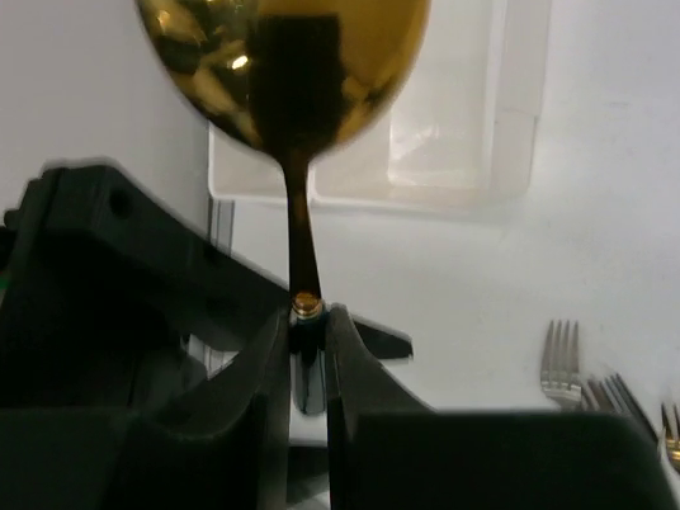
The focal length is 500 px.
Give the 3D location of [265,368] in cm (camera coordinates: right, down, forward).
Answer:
(-1.4, 2.2, 9.6)

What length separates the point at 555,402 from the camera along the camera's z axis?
1.194 ft

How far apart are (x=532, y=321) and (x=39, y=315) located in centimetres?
33.2

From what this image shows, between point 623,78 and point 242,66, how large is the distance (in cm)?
28.1

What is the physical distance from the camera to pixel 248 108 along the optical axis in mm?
142

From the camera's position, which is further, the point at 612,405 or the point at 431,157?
the point at 431,157

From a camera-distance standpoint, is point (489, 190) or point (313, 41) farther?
point (489, 190)

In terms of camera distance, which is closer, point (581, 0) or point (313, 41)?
point (313, 41)

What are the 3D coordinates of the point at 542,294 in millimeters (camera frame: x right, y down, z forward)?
(146, 29, 364)

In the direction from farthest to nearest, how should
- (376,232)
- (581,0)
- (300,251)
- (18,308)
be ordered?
(376,232), (581,0), (300,251), (18,308)

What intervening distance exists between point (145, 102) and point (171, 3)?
1.823 ft

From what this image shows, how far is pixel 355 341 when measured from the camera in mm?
112

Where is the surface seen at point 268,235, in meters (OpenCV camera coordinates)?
(-0.081, -0.022, 0.565)

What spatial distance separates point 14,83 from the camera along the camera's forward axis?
51.7 cm

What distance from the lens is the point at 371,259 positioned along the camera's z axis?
0.468 m

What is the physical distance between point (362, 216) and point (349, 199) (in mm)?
84

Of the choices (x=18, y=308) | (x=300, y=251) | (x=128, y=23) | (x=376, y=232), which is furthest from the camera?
(x=128, y=23)

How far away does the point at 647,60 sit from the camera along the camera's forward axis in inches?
12.19

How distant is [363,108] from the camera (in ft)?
0.474

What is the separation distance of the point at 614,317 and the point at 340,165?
246 mm

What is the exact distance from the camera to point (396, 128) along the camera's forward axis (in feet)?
1.432

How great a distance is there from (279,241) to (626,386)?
35.2cm

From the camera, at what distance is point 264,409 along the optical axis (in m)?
0.081
